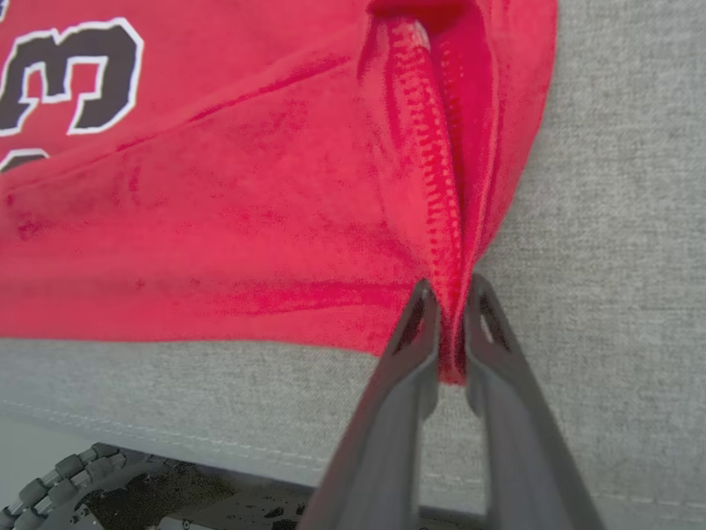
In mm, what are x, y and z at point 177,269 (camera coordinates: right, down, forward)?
(-57, 1, 155)

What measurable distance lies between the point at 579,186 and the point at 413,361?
0.060m

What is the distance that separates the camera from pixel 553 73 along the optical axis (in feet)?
0.323

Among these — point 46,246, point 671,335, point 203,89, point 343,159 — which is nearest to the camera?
point 671,335

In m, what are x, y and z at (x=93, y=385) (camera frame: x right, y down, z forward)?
(-0.097, 0.045, 0.182)

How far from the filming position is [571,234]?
0.097 metres

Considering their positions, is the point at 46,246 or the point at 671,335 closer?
the point at 671,335

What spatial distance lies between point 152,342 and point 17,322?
6.8 centimetres

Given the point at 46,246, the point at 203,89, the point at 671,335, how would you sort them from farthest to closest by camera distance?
the point at 46,246
the point at 203,89
the point at 671,335

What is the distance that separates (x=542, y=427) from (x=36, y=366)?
0.676ft

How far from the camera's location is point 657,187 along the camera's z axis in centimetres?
8.8

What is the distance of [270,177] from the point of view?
135 millimetres

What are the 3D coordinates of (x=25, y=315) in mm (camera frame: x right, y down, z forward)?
(-128, 20, 192)

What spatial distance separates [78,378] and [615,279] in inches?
7.64

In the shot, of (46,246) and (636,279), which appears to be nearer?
(636,279)

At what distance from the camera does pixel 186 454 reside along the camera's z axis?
163 millimetres

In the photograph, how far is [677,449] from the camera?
89 mm

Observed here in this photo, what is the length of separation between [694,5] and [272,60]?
0.115 metres

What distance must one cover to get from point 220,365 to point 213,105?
0.083m

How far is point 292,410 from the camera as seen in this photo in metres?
0.141

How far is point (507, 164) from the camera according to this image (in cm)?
10.1

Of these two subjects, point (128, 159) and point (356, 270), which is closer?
point (356, 270)

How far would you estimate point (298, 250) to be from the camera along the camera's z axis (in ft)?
0.439
